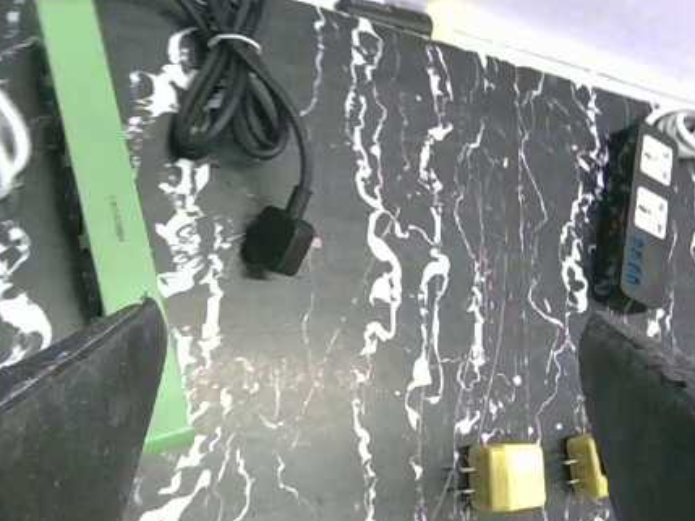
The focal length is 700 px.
Depth of the green socket bar from the viewer (metres)? 0.353 m
0.02 m: is the yellow plug at pixel <506, 471> wider than that? Yes or no? yes
Out of the dark power strip at pixel <634, 212> and the yellow plug at pixel <506, 471>, which is closer in? the yellow plug
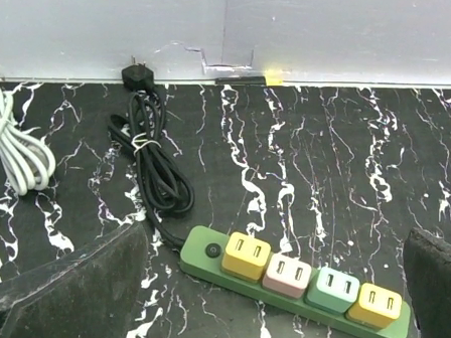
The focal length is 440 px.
Depth of the yellow plug at pixel <249, 250> from the viewer (metres)? 0.410 m
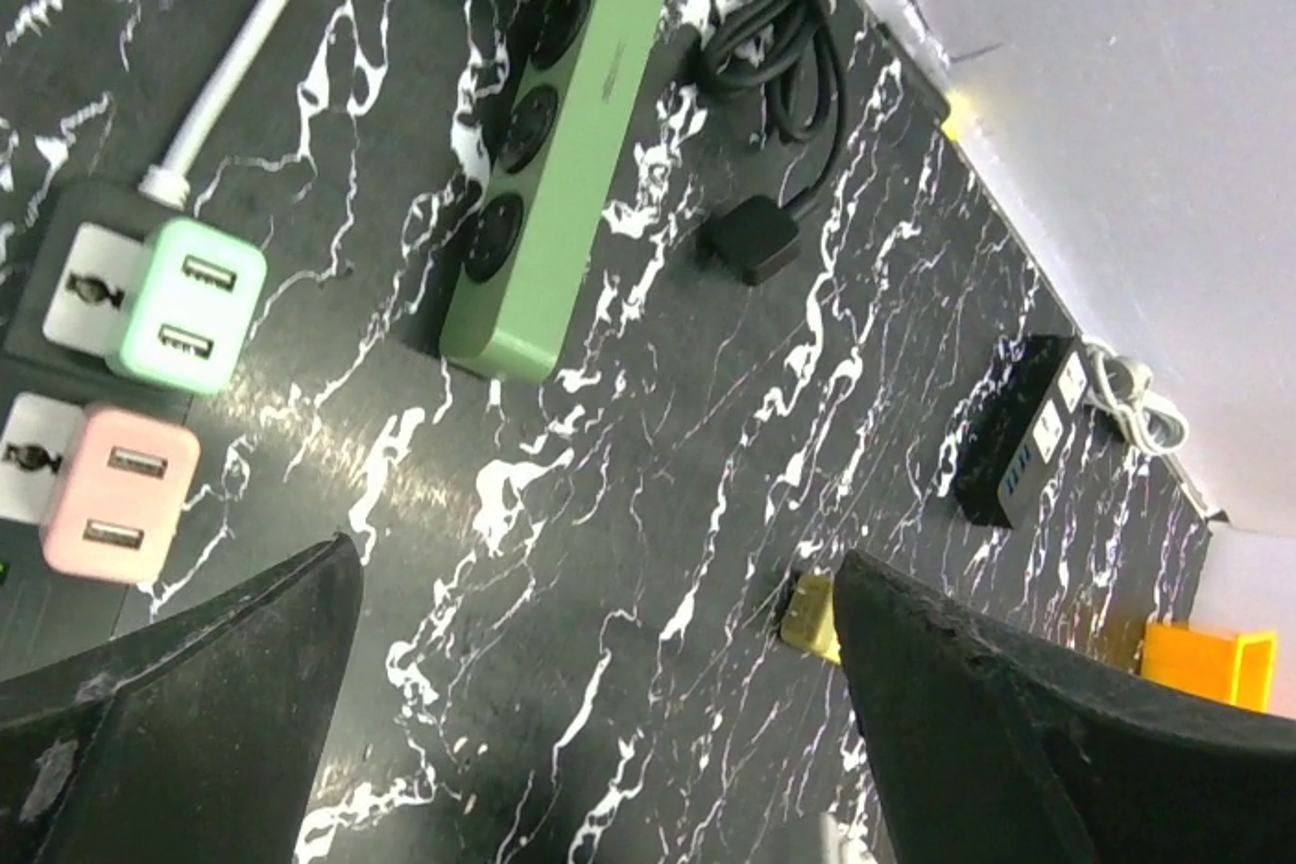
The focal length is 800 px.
Depth of the plug at pixel <189, 309> from the viewer (metres)? 0.194 m
